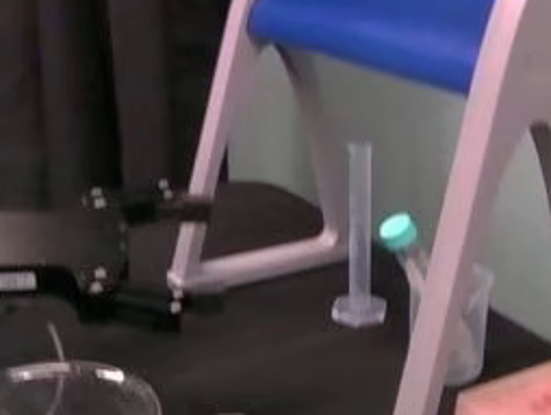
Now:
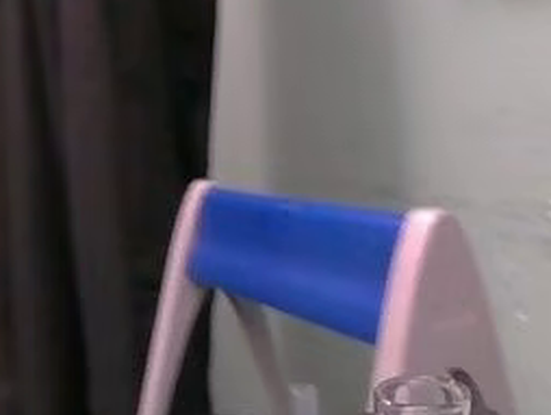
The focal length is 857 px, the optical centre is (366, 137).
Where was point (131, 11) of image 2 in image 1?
out of view
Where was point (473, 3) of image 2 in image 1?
out of view
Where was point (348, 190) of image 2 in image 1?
out of view
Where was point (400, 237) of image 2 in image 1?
out of view
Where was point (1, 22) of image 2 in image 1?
out of view
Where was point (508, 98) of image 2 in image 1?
out of view
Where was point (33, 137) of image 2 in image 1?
out of view
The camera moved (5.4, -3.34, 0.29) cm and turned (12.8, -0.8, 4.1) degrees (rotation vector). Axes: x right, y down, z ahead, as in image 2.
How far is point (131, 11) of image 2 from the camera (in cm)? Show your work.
Match in image 1: out of view, so can't triangulate
Depth ≈ 103.2 cm
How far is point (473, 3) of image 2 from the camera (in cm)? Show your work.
Match in image 1: out of view, so can't triangulate
Depth ≈ 95.1 cm
